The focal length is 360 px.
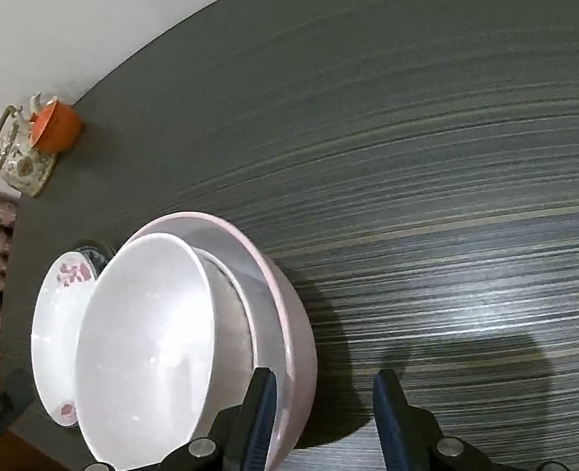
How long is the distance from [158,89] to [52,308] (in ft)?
0.898

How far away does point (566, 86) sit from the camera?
171mm

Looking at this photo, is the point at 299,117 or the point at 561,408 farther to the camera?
the point at 299,117

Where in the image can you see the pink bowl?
(287, 323)

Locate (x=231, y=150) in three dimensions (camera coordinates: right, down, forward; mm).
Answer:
(-47, -69, 284)

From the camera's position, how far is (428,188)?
199 millimetres

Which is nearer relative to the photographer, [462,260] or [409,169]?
[462,260]

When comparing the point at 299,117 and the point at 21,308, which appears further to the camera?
the point at 21,308

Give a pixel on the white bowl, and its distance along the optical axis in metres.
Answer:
(148, 346), 0.173 metres

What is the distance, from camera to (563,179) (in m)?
0.160

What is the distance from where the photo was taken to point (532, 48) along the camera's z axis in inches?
7.44

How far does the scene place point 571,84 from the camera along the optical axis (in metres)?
0.169

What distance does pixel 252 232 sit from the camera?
0.817ft

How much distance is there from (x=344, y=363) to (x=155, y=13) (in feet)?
1.645

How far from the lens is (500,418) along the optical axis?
5.61 inches

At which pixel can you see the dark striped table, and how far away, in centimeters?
(528, 182), 17.0 centimeters

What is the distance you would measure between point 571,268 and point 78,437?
45.7 centimetres

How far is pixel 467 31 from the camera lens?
217 millimetres

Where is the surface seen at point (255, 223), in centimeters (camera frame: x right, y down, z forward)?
(-2.3, -0.8, 24.9)
